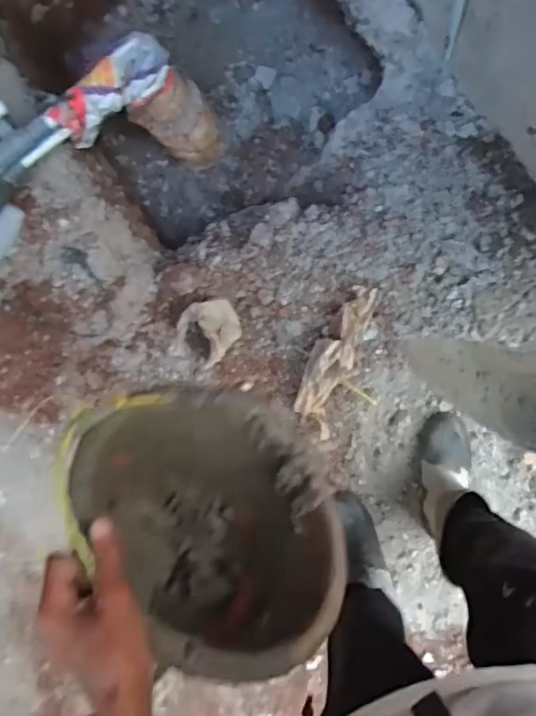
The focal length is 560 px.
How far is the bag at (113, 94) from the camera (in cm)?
124.2
